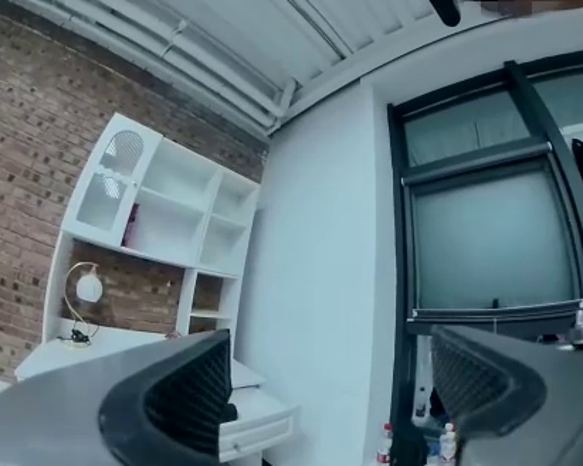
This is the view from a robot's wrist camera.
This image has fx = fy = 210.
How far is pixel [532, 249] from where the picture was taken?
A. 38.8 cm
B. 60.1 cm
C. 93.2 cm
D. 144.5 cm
B
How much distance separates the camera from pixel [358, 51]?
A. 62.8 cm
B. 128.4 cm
B
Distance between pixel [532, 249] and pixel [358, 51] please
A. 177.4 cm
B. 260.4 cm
A
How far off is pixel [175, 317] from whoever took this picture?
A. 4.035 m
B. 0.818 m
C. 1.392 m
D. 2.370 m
C
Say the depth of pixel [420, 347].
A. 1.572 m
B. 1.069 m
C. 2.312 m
B
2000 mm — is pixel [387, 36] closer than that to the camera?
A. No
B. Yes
B
